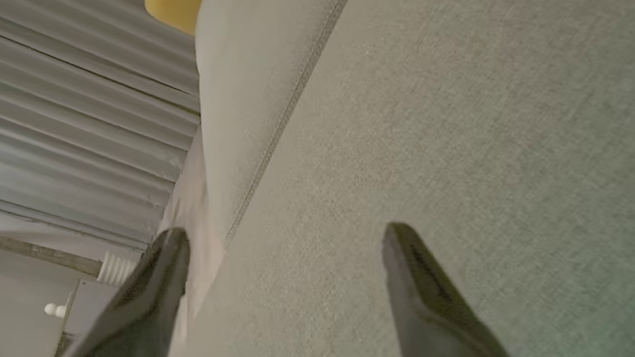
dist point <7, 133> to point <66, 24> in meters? Around 1.00 metres.
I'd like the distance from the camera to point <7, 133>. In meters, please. 3.61 metres, roughly.
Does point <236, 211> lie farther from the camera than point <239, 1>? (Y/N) N.
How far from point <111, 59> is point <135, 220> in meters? My estimate is 1.39 metres.
